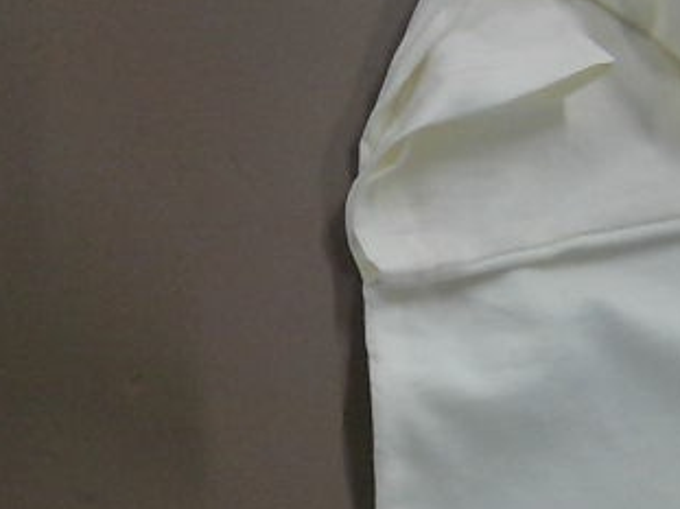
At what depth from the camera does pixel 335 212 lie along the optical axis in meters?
0.288

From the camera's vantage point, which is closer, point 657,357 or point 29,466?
point 29,466

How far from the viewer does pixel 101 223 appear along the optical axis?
27.9 centimetres

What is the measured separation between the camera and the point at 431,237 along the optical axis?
284mm

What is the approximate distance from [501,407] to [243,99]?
0.112 metres

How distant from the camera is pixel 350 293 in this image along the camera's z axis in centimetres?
28.4

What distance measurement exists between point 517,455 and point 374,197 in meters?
0.081

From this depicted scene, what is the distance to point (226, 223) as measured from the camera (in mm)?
283

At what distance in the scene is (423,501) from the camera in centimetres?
27.4

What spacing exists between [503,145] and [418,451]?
9.0 centimetres

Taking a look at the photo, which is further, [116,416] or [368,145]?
[368,145]

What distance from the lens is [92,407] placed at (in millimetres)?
270

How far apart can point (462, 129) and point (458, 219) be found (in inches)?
1.07

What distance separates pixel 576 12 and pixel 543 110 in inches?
1.28

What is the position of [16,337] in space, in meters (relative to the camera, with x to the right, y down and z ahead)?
(-0.088, 0.023, 0.270)

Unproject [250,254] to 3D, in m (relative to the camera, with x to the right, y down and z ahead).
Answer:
(-0.025, 0.000, 0.282)

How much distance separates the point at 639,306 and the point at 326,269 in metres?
0.087

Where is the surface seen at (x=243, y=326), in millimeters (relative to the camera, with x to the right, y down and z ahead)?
(-27, 20, 278)

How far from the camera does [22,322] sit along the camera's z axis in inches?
10.68

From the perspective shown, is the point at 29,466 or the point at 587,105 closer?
the point at 29,466

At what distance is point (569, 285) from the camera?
0.946ft
